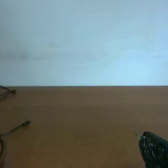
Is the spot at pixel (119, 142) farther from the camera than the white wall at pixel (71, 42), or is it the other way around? white wall at pixel (71, 42)
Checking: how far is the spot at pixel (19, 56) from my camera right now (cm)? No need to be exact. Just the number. 57
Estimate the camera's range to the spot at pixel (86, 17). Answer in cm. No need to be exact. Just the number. 54
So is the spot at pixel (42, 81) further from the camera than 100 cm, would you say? No.
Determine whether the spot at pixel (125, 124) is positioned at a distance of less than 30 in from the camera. Yes.
